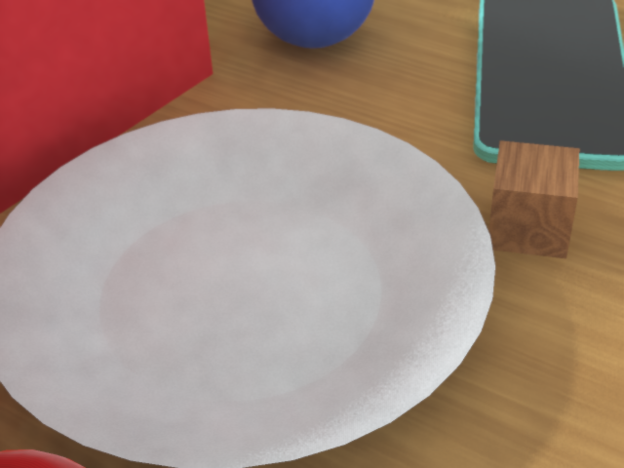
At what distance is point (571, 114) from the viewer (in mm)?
456

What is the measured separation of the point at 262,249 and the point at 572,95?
0.175 meters

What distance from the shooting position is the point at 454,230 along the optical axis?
0.381m

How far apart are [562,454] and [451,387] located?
45mm

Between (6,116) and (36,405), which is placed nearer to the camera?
(36,405)

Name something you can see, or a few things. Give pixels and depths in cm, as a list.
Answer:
- plate [239,288]: 38.4 cm

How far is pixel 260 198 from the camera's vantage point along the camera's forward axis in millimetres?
424

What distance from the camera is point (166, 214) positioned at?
417 mm

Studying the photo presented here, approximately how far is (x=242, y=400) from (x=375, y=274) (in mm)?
79

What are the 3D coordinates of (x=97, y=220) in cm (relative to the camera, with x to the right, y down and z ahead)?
(-8.9, -0.5, 40.7)

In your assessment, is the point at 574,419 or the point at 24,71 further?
the point at 24,71

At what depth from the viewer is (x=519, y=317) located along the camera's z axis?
37.2cm

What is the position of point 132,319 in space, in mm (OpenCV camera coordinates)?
(-69, 32, 373)

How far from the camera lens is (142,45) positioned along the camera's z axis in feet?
1.506

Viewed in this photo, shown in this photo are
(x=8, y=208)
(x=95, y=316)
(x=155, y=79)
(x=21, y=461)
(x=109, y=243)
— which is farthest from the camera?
(x=155, y=79)

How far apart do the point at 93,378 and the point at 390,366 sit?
0.104m

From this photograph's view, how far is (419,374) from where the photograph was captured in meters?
0.327

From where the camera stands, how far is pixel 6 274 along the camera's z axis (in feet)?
1.216
